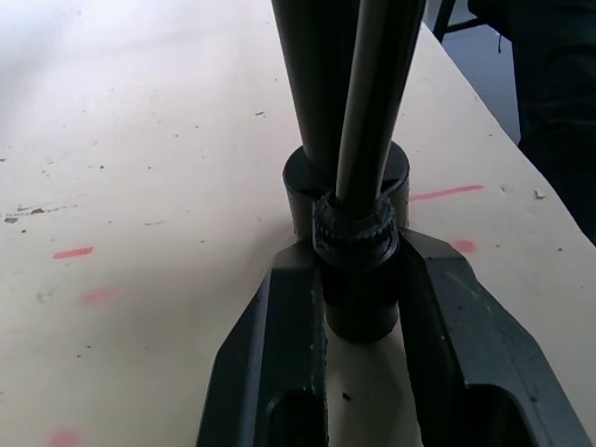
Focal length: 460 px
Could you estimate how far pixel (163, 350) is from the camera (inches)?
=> about 4.0 in
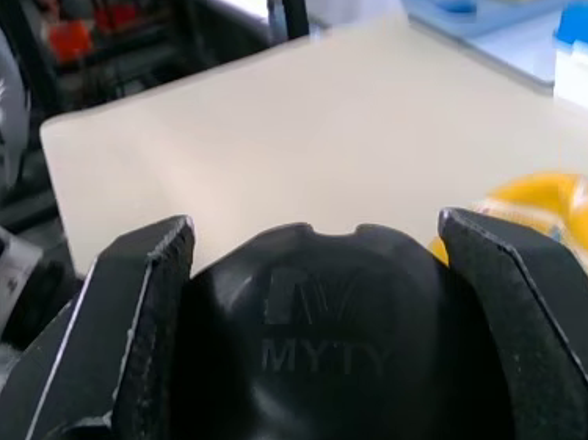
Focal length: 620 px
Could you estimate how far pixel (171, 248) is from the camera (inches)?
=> about 3.4 in
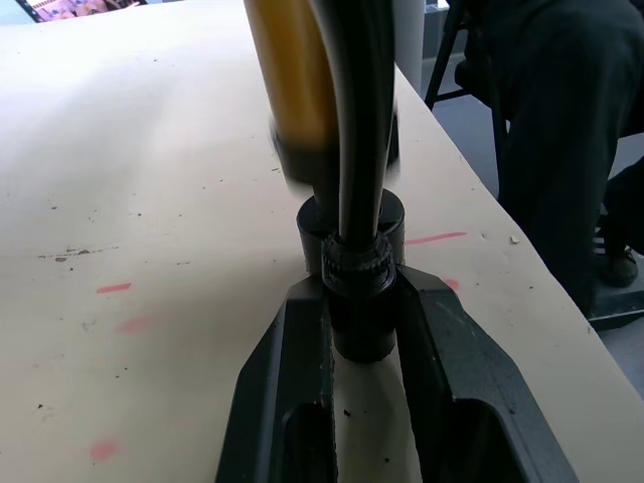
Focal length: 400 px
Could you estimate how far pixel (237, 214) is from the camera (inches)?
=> about 5.6 in
